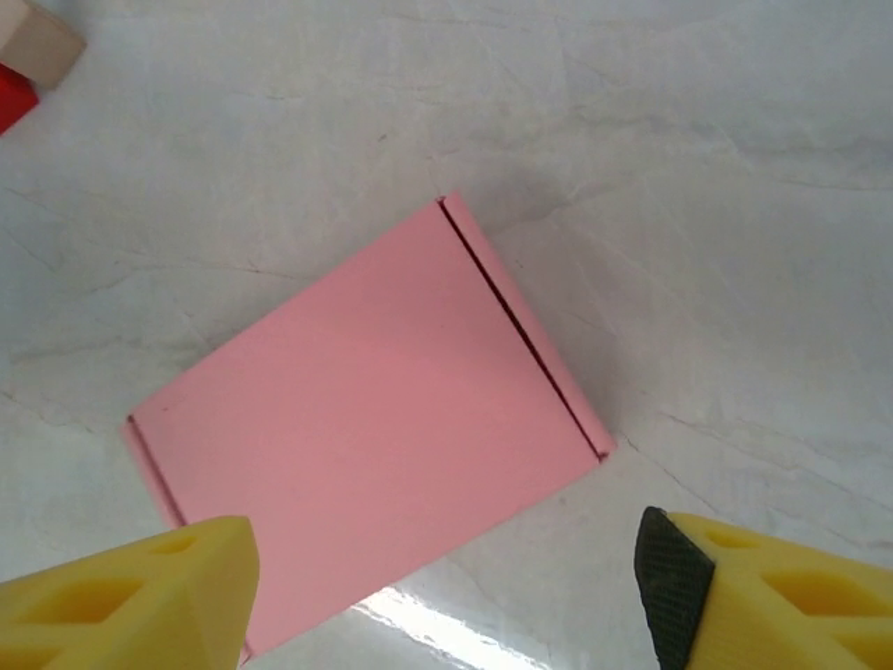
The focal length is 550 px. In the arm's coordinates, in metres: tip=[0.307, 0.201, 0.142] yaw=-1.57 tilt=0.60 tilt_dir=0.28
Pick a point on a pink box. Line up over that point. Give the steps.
Pink box: pixel (401, 408)
Going straight down, the gripper lands at: (497, 474)
Gap right in the picture ≈ -0.032 m
Gap up in the picture ≈ 0.022 m
Picture right, in the arm's axes = (cos(yaw), sin(yaw)) = (cos(-1.57), sin(-1.57)) = (0.001, -1.000)
Picture up, in the arm's axes = (-sin(yaw), cos(yaw)) = (1.000, 0.001)
Move = gap right * picture right + gap up * picture up = -0.032 * (0.001, -1.000) + 0.022 * (1.000, 0.001) = (0.022, 0.032) m
Target = tip + move = (0.307, 0.201) + (0.022, 0.032) = (0.329, 0.233) m
Length of the move = sqrt(0.022^2 + 0.032^2) = 0.039 m
Lined up already (within 0.02 m)? 0.039 >= 0.02, so no
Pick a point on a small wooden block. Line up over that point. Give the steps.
Small wooden block: pixel (38, 45)
Going straight down, the gripper lands at: (497, 474)
Gap right in the picture ≈ -0.215 m
Gap up in the picture ≈ 0.194 m
Picture right, in the arm's axes = (cos(yaw), sin(yaw)) = (cos(-1.57), sin(-1.57)) = (0.001, -1.000)
Picture up, in the arm's axes = (-sin(yaw), cos(yaw)) = (1.000, 0.001)
Move = gap right * picture right + gap up * picture up = -0.215 * (0.001, -1.000) + 0.194 * (1.000, 0.001) = (0.194, 0.215) m
Target = tip + move = (0.307, 0.201) + (0.194, 0.215) = (0.501, 0.416) m
Length of the move = sqrt(0.194^2 + 0.215^2) = 0.290 m
Lined up already (within 0.02 m)? 0.290 >= 0.02, so no
